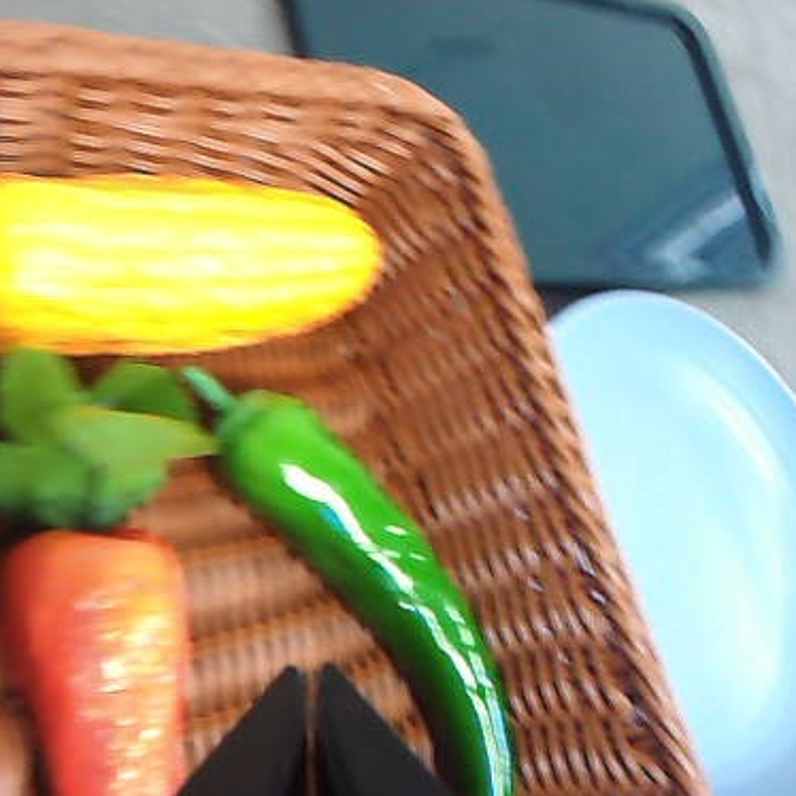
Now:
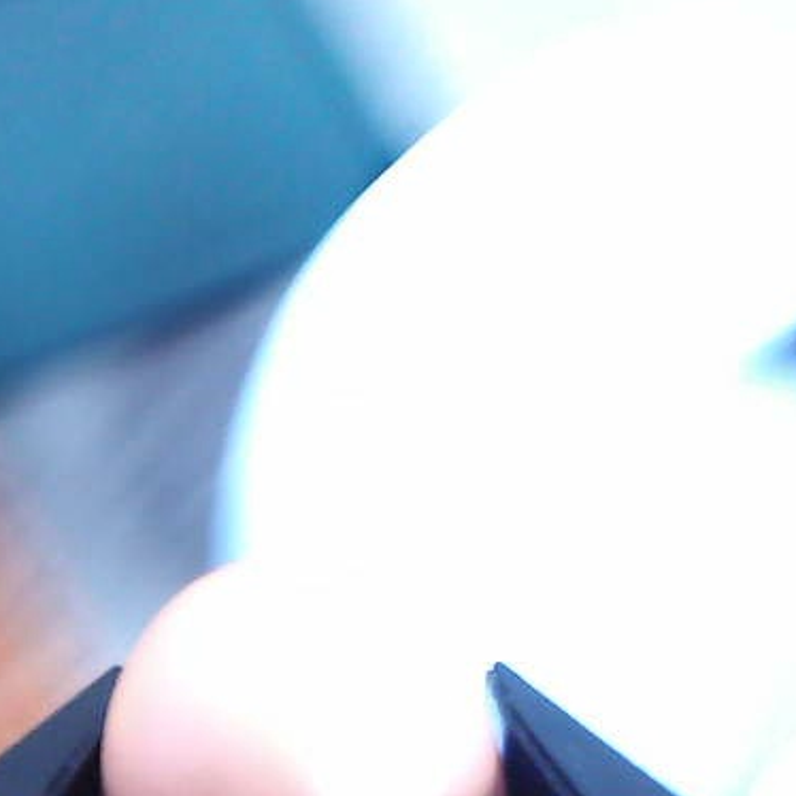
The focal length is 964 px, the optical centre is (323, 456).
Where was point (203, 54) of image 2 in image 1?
[633, 107]
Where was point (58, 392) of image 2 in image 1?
hidden
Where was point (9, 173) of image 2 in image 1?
[499, 135]
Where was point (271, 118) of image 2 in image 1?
[671, 174]
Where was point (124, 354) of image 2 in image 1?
[553, 304]
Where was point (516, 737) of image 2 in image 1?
on the gripper
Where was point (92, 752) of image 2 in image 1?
on the gripper
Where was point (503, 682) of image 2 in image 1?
on the gripper
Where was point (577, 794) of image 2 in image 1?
on the gripper
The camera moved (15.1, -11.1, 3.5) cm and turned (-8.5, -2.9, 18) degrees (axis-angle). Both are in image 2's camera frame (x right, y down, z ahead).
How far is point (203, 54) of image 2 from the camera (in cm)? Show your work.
Match in image 1: (633, 107)
Lens distortion: small
Without the rotation = (633, 107) rotated by (8.5, 2.9, -18) degrees = (554, -167)
Shift in x = 554 − 203 = 351 px
Pixels from centre = 554 − 323 = 231 px
Depth = (focal length × move right − pixels from centre × move ahead) / shift = (964 × 15.1 − 231 × 3.5) / 351 = (14556.4 − 808.5) / 351 = 13747.9 / 351 = 39.2 cm
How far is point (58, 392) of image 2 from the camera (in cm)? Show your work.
Match in image 1: hidden, so can't triangulate
Depth ≈ 32.7 cm
